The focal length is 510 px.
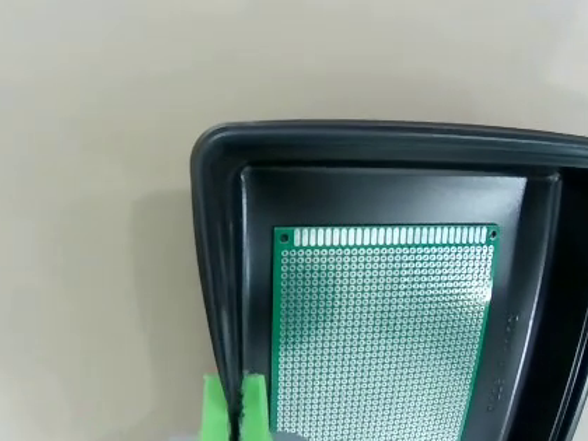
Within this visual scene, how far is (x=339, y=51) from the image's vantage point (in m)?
0.15

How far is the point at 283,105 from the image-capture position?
15.1 cm

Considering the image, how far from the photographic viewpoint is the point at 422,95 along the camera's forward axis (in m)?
0.16

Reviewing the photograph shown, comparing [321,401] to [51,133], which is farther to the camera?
[321,401]

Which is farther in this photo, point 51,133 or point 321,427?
point 321,427

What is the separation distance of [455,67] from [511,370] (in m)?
0.12

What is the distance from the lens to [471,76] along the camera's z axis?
0.516 ft

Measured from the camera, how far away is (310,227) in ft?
0.49

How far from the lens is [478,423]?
189mm

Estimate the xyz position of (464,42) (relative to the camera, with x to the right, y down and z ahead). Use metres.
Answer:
(0.057, -0.059, 0.154)

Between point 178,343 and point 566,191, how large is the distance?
14.1 cm

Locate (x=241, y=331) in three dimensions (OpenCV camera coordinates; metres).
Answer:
(-0.016, 0.035, 0.157)

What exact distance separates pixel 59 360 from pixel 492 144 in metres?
0.15

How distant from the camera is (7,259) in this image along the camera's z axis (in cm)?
14.8

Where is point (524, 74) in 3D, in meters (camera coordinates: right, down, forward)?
(0.081, -0.051, 0.160)

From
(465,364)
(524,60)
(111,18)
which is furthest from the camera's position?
(465,364)

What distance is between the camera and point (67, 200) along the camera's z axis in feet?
0.48

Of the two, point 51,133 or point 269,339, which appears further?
point 269,339

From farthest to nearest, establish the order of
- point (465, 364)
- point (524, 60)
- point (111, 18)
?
point (465, 364) → point (524, 60) → point (111, 18)

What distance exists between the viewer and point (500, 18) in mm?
154

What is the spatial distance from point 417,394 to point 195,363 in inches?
3.32

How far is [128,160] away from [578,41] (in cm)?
16.5

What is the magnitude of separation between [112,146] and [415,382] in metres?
0.14
